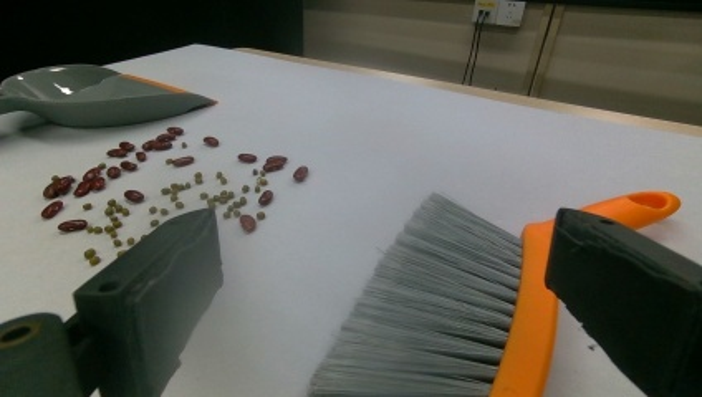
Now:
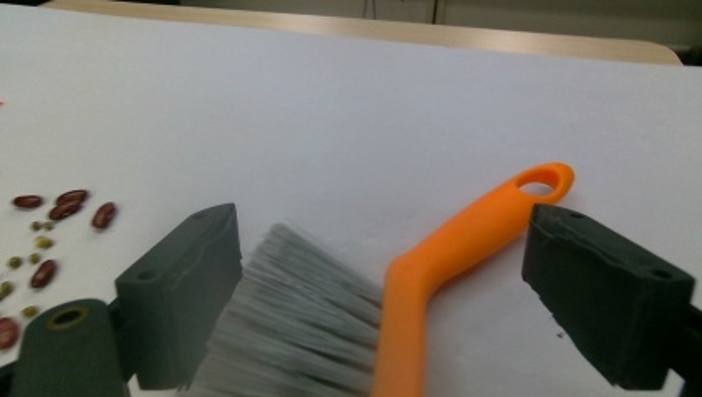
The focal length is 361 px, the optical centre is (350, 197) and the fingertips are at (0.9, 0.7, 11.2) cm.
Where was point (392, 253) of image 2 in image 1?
[525, 221]
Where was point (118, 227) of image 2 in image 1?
[310, 182]
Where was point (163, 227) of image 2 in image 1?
[342, 187]
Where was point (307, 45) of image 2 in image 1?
[438, 96]
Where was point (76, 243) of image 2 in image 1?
[284, 186]
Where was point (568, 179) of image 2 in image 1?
[675, 204]
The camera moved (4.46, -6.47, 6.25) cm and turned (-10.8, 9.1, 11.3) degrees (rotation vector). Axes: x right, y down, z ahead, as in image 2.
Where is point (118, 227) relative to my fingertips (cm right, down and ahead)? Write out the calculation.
In image 1: (310, 182)
Lens distortion: small
With the camera's turn undone = (310, 182) rotated by (10.8, -9.1, -11.3) degrees = (240, 126)
Disparity in x = 240 − 118 = 122 px
Pixels from centre = 240 − 350 = -110 px
Depth = (focal length × move right − pixels from centre × move ahead) / disparity = (361 × 4.46 − (-110) × 6.25) / 122 = (1610.06 − (-687.5)) / 122 = 2297.56 / 122 = 18.8 cm
Right of the camera ≈ -12.2 cm
Down from the camera ≈ 1.6 cm
From the fingertips = (right, down, depth) − fingertips = (-12.2, 1.6, 18.8) − (0.9, 0.7, 11.2) = (-13.1, 0.9, 7.6) cm
Would closing now pinch that exact spot? no
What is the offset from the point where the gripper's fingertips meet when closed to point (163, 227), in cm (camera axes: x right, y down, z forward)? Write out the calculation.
In image 1: (342, 187)
Lens distortion: small
With the camera's turn undone = (342, 187) rotated by (10.8, -9.1, -11.3) degrees = (274, 125)
Disparity in x = 274 − 163 = 111 px
Pixels from centre = 274 − 350 = -76 px
Depth = (focal length × move right − pixels from centre × move ahead) / disparity = (361 × 4.46 − (-76) × 6.25) / 111 = (1610.06 − (-475)) / 111 = 2085.06 / 111 = 18.8 cm
Right of the camera = (x − centre x) × depth / focal length = (163 − 350) × 18.8 / 361 = -9.7 cm
Down from the camera = (y − centre y) × depth / focal length = (227 − 197) × 18.8 / 361 = 1.6 cm
From the fingertips = (right, down, depth) − fingertips = (-9.7, 1.6, 18.8) − (0.9, 0.7, 11.2) = (-10.6, 0.9, 7.6) cm
Would closing now pinch that exact spot? no
